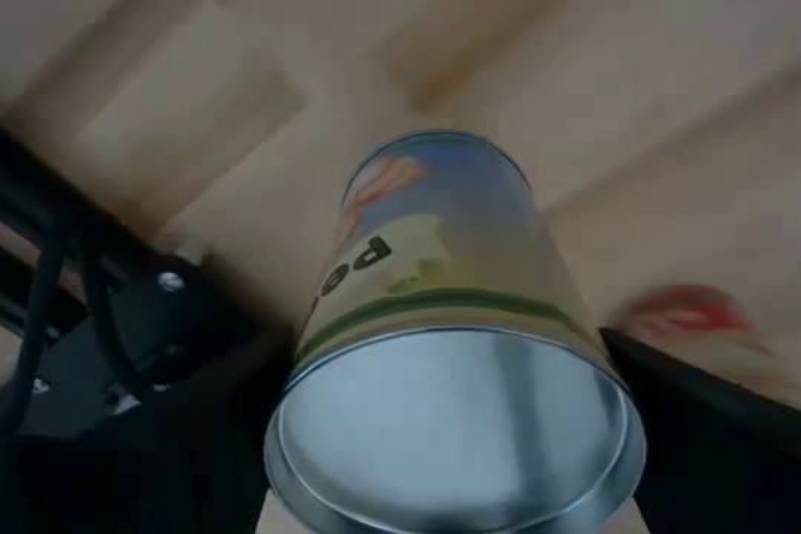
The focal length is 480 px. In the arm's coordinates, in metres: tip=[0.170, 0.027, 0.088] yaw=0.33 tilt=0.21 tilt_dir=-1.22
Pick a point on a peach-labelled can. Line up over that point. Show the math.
Peach-labelled can: at (439, 297)
Spot straight below the gripper: (450, 355)
Offset right in the picture ≈ -0.004 m
Offset up in the picture ≈ 0.030 m
Picture right, in the arm's axes = (cos(yaw), sin(yaw)) = (cos(0.33), sin(0.33)) = (0.946, 0.324)
Picture up, in the arm's axes = (-sin(yaw), cos(yaw)) = (-0.324, 0.946)
Move = offset right * picture right + offset up * picture up = -0.004 * (0.946, 0.324) + 0.030 * (-0.324, 0.946) = (-0.014, 0.027) m
New position = tip + move = (0.170, 0.027) + (-0.014, 0.027) = (0.156, 0.054) m
Distance to move = sqrt((-0.014)^2 + 0.027^2) = 0.030 m
Lined up already (within 0.02 m)? 0.030 >= 0.02, so no
